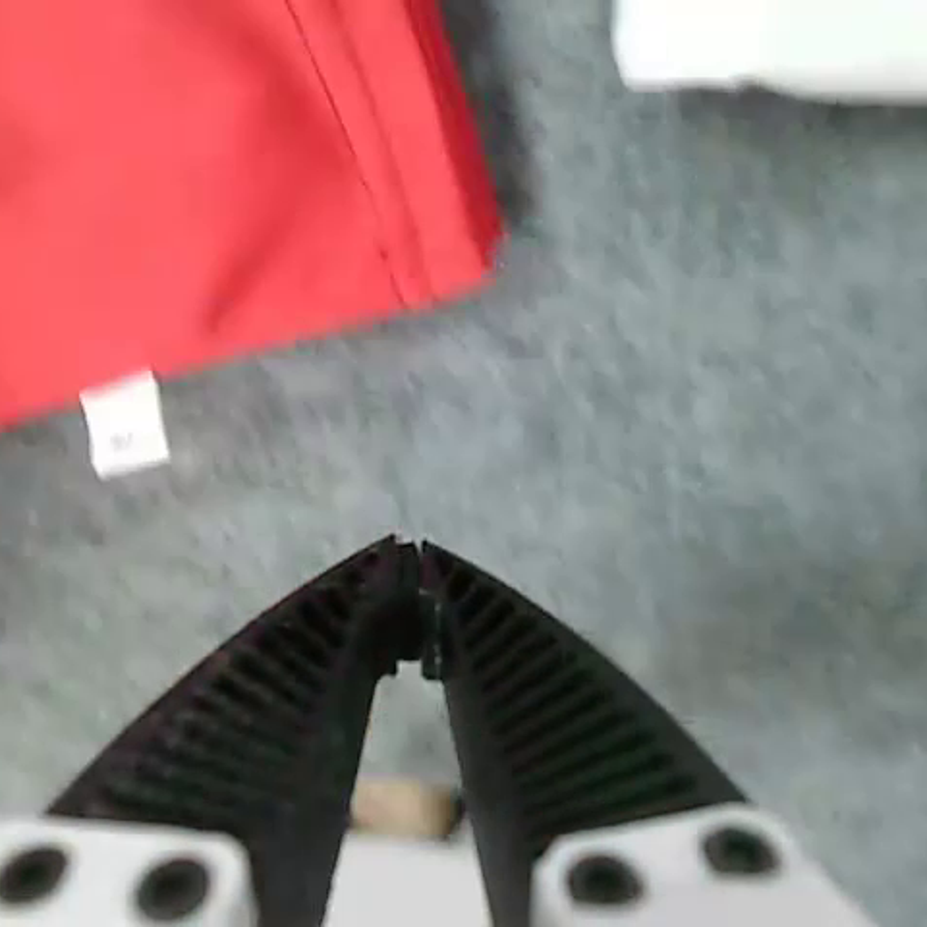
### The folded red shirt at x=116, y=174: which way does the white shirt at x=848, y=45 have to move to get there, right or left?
left

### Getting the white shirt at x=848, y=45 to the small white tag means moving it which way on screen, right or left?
left

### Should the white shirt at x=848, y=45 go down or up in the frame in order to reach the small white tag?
down

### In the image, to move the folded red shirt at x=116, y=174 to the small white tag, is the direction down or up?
down

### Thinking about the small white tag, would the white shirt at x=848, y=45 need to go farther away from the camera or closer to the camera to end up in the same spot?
farther

